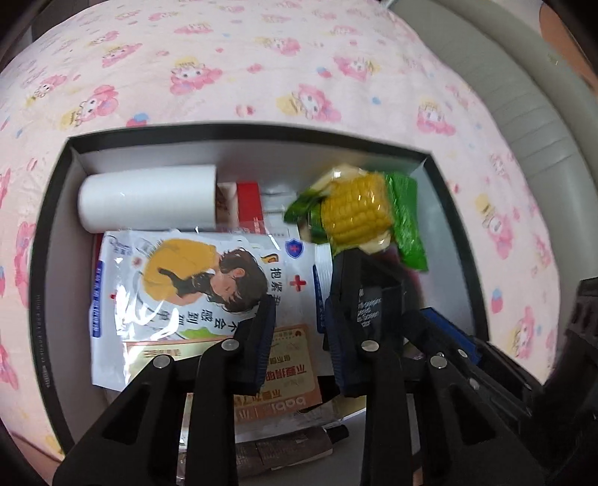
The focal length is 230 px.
depth from camera for the surface at 258,371

About 6.9 centimetres.

At what distance from the camera does the corn pack located at 358,217 appear?

Approximately 15.2 centimetres.

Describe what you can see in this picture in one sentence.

A black gripper is over an open box with a dark rim holding a white roll, a plastic packet with a cartoon figure, a yellow and green corn-like item and other small things, all on a pink cartoon-print cloth.

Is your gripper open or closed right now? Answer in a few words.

It is open.

When you look at this photo, can you tell me which of the two, the white roll located at 145,198 or the surface at 273,215, is positioned farther away from the camera that took it?

The surface at 273,215 is deeper.

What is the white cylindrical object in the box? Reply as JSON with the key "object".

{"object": "white roll"}

